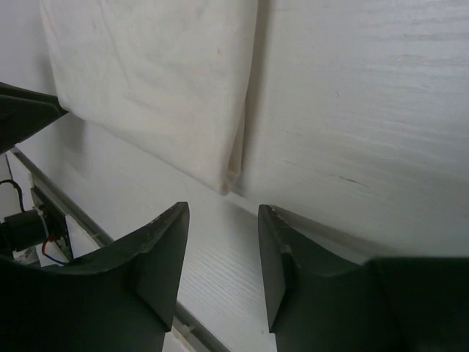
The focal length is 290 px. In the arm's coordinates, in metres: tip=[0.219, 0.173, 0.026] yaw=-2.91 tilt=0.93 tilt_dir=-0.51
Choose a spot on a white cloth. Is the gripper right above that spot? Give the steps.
White cloth: at (155, 71)
Where the gripper would land: (246, 202)
Gap right in the image ≈ -0.075 m
Gap up in the image ≈ 0.071 m
Image right, in the arm's axes = (cos(yaw), sin(yaw)) = (cos(-2.91), sin(-2.91)) = (-0.973, -0.230)
Image up, in the arm's axes = (-sin(yaw), cos(yaw)) = (0.230, -0.973)
Move = gap right × image right + gap up × image up = -0.075 × (-0.973, -0.230) + 0.071 × (0.230, -0.973) = (0.089, -0.052) m
Goal = tip + move = (0.219, 0.173) + (0.089, -0.052) = (0.308, 0.121) m
Distance to move = √(0.089² + (-0.052)²) = 0.103 m
Lined up (within 0.02 m)? 0.103 ≥ 0.02, so no
